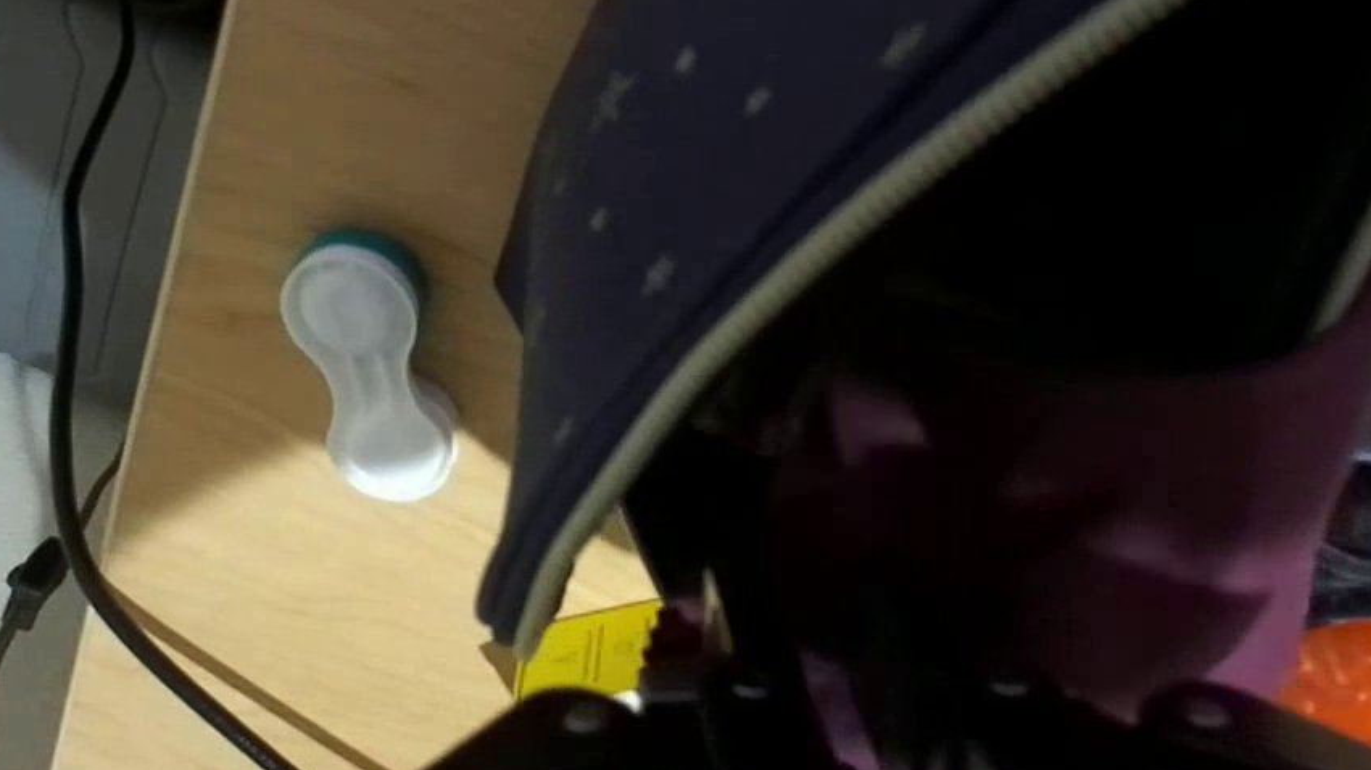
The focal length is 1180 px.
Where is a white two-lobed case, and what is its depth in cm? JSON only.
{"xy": [369, 377], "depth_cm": 26.1}
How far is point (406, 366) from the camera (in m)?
0.263
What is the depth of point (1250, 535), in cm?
13.5
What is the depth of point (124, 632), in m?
0.328
